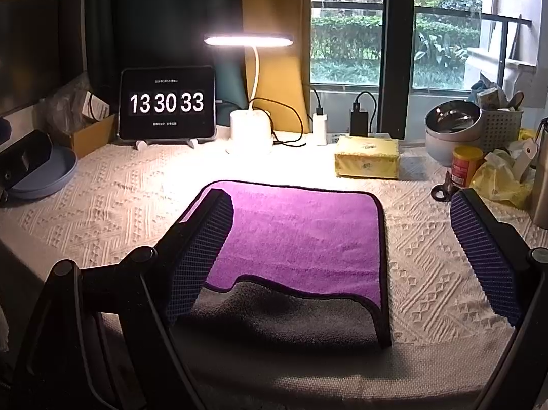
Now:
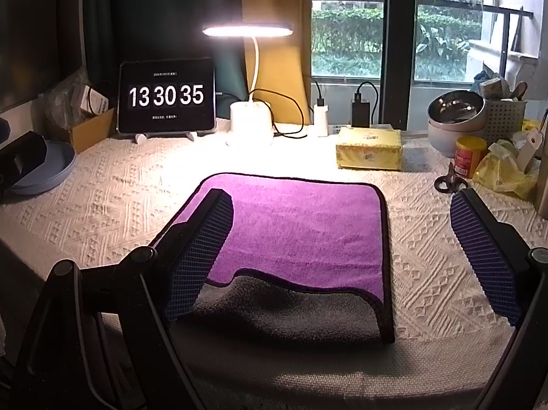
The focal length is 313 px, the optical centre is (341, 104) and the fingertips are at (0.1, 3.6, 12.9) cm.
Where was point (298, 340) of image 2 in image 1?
[298, 344]
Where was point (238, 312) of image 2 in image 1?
[240, 317]
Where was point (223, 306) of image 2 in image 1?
[224, 311]
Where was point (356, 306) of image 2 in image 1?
[354, 311]
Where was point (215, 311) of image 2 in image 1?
[217, 315]
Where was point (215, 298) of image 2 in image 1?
[217, 303]
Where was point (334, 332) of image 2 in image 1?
[333, 336]
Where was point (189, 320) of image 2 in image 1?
[190, 323]
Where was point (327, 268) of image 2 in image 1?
[326, 274]
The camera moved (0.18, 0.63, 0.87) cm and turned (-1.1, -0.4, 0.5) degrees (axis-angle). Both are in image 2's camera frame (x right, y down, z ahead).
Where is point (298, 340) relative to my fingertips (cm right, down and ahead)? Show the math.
Match in image 1: (298, 344)
Lens distortion: too large to triangulate
Depth: about 21.0 cm
Right of the camera: about -3.7 cm
Down from the camera: about 20.3 cm
From the fingertips = (right, down, depth) - fingertips = (-3.7, 20.3, 21.0) - (0.1, 3.6, 12.9) = (-3.8, 16.7, 8.1) cm
Between the fingers? no
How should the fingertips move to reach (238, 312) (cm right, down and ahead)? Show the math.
Match in image 1: (240, 317)
Lens distortion: too large to triangulate
Depth: about 21.8 cm
Right of the camera: about -9.0 cm
Down from the camera: about 18.3 cm
From the fingertips = (right, down, depth) - fingertips = (-9.0, 18.3, 21.8) - (0.1, 3.6, 12.9) = (-9.1, 14.7, 8.9) cm
Between the fingers? no
